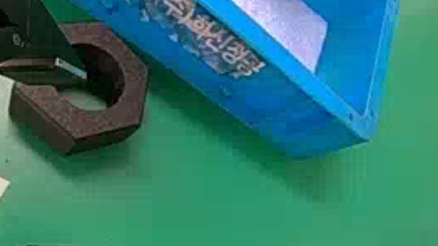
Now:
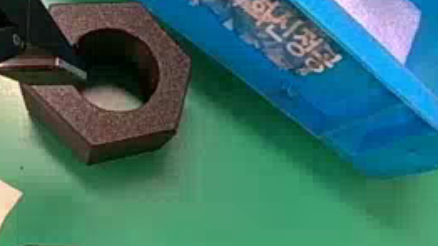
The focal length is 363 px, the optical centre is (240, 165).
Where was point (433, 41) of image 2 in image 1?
[337, 48]
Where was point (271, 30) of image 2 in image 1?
[209, 43]
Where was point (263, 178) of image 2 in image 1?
[208, 162]
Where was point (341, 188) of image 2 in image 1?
[271, 168]
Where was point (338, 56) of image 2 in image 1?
[262, 63]
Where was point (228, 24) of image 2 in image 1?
[173, 37]
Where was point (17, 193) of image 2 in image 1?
[4, 183]
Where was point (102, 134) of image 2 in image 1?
[82, 129]
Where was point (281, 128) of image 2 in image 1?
[220, 121]
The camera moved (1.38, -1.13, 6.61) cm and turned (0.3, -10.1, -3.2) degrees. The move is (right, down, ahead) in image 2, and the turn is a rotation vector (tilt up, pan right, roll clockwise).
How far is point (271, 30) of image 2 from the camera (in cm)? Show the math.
In image 1: (209, 43)
Lens distortion: small
Corrected for the turn = (209, 43) rotated by (-0.3, 10.1, 3.2) degrees = (280, 45)
Disparity in y = 45 − 30 = 15 px
Pixels from centre = 45 − 165 = -120 px
Depth = (focal length × move down − pixels from centre × move ahead) / disparity = (363 × (-1.13) − (-120) × 6.61) / 15 = (-410.19 − (-793.2)) / 15 = 383.01 / 15 = 25.5 cm
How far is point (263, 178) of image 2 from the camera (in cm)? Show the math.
In image 1: (208, 162)
Lens distortion: small
Corrected for the turn = (208, 162) rotated by (-0.3, 10.1, 3.2) degrees = (272, 164)
Disparity in y = 164 − 178 = -14 px
Pixels from centre = 164 − 165 = -1 px
Depth = (focal length × move down − pixels from centre × move ahead) / disparity = (363 × (-1.13) − (-1) × 6.61) / (-14) = (-410.19 − (-6.61)) / (-14) = -403.58 / (-14) = 28.8 cm
